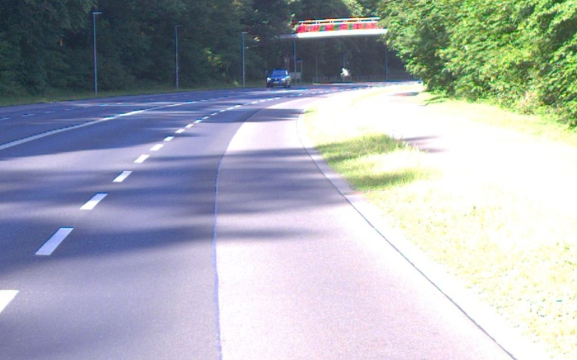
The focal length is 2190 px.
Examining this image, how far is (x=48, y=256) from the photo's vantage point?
61.4ft

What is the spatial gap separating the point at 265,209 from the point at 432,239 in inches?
198

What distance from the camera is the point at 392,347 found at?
1288 cm

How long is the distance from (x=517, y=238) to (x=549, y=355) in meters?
7.42

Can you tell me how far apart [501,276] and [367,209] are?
29.3ft

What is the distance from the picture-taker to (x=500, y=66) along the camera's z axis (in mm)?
73404

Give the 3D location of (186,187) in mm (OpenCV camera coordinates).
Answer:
(-1407, 102, 30146)

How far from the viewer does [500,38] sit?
7386 cm

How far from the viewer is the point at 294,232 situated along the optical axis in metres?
21.9

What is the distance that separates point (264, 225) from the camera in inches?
898

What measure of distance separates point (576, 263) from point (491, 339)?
4121 mm

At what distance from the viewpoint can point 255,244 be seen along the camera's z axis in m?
20.3

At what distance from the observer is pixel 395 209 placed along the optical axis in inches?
1007

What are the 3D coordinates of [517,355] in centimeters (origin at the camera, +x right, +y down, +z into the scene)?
(130, 99, 1254)

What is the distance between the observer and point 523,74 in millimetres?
68779

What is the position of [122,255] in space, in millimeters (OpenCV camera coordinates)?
(-1439, 652, 18933)

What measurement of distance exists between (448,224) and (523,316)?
812 centimetres
